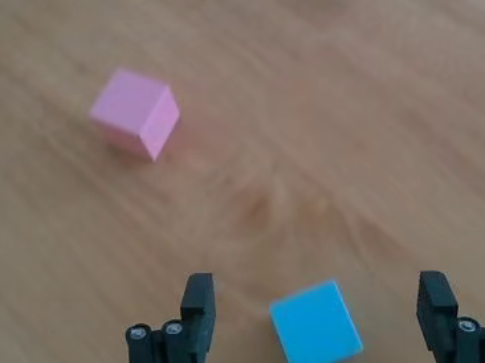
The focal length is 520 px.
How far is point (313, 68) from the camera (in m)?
0.301
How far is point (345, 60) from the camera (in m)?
0.303
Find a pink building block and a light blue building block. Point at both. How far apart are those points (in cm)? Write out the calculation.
Pink building block: at (135, 110), depth ≈ 25.5 cm
Light blue building block: at (314, 327), depth ≈ 21.2 cm
Offset across the image ≈ 12.6 cm
Depth offset = 25.5 - 21.2 = 4.3 cm
Straight-line distance = √(offset across the image² + depth offset²) = √(12.6² + 4.3²) = 13.3 cm
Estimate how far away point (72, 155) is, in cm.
27.9
